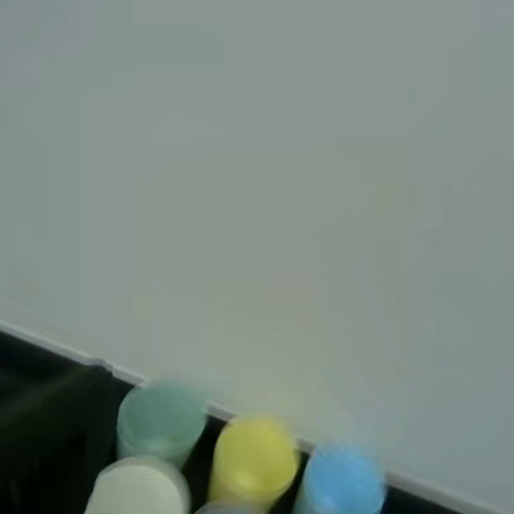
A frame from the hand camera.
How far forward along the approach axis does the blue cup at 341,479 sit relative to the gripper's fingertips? 231 millimeters
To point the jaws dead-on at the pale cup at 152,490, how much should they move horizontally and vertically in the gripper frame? left: 135 millimeters; down: 259 millimeters
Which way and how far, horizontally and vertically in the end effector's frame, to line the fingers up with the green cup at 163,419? left: 152 millimeters; down: 260 millimeters
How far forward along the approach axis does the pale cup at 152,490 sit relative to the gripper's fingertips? 168 millimeters
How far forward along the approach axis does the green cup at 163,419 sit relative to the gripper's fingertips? 245 millimeters
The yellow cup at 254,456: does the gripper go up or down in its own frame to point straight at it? down
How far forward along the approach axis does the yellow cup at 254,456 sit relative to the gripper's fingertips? 232 millimeters
